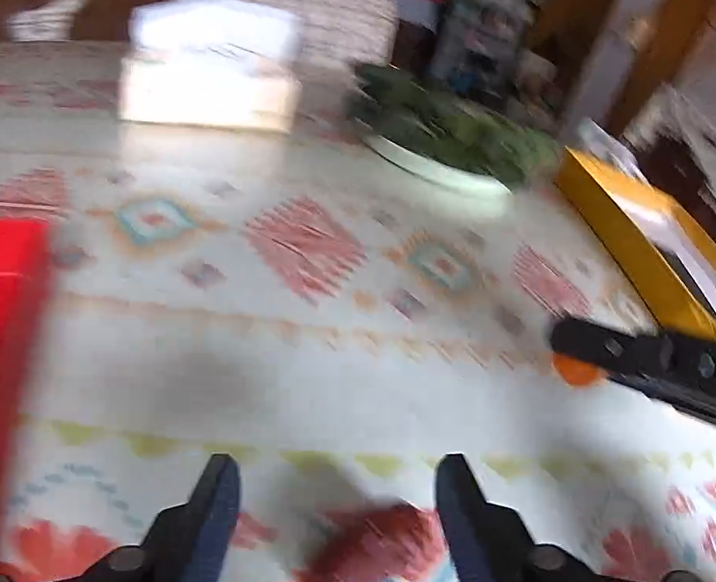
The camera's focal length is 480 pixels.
> please estimate depth for the orange at pixel (578, 373)
8.1 inches.
> Depth estimate for the dark red oblong fruit at pixel (380, 552), please.
5.3 inches.
> Give me the range from the camera to the spot at (263, 413).
7.3 inches.
> Which of these two is further from the camera: the spot at (33, 332), the spot at (524, 228)?
The spot at (524, 228).
> From where this photo was taken, how far away is the spot at (521, 275)?
13.1 inches.
> distance from camera to the spot at (484, 159)?
15.3 inches.
> Based on this photo, what's the distance between the dark red oblong fruit at pixel (380, 552) and the orange at pixel (578, 373)?
5.1 inches.
